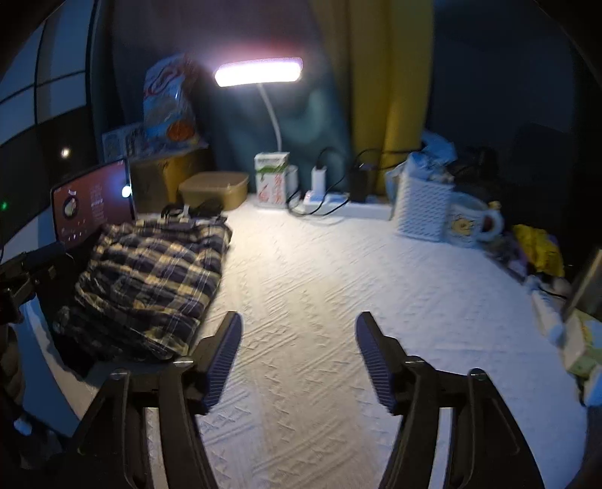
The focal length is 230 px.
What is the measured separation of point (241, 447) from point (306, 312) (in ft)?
0.577

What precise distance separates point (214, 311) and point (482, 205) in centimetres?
51.2

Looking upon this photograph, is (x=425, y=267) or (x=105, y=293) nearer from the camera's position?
(x=105, y=293)

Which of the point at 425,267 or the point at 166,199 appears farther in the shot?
the point at 166,199

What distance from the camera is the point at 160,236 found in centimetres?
32.4

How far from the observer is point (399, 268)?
0.336m

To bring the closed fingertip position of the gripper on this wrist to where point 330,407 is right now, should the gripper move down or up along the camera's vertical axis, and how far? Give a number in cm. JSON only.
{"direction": "down", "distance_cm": 10.8}

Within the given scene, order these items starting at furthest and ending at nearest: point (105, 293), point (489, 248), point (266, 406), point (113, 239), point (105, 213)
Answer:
1. point (105, 213)
2. point (489, 248)
3. point (113, 239)
4. point (105, 293)
5. point (266, 406)

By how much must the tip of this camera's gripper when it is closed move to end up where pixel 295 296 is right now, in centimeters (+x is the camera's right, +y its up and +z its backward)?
(-0.5, -1.6, -17.0)

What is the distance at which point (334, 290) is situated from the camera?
1.009 feet

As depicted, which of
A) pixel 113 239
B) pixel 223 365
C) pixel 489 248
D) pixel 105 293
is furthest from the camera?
pixel 489 248

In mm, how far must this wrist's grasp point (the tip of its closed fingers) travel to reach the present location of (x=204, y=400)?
78

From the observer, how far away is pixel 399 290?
11.79 inches

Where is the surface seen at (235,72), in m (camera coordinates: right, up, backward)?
(-0.108, 0.319, -0.295)

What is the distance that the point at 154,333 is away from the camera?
0.200 meters

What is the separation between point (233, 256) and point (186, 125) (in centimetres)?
37.4

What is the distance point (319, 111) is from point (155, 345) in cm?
44.3

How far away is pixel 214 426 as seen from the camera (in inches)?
6.36

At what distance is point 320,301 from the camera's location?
0.292 m

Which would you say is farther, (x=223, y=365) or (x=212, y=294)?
(x=212, y=294)

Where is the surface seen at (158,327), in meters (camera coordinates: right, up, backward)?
(-0.148, -0.075, -0.204)

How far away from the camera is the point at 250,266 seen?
34.6cm

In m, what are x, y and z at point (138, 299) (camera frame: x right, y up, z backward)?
(-0.191, -0.052, -0.225)

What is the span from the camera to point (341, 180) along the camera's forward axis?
1.531 feet

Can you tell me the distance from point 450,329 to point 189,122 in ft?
2.193

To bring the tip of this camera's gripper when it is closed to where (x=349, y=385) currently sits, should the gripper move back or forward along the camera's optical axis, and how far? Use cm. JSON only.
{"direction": "forward", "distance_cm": 7.2}

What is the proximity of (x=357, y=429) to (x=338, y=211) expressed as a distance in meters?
0.390
